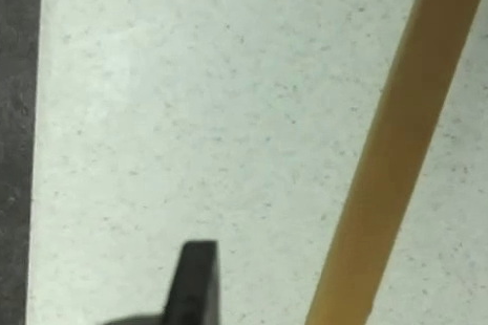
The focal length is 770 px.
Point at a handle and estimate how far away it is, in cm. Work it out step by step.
Pixel: (402, 124)
Endpoints: (386, 78), (445, 100)
Span in pixels = √((445 - 386)² + (100 - 78)²) = 63 px
Real span ≈ 1.5 cm
Depth = focal length · real span / span in pixels = 770 · 1.5 / 63 = 18.3 cm
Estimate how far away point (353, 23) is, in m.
0.307
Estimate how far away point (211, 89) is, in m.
0.328
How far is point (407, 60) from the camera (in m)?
0.189
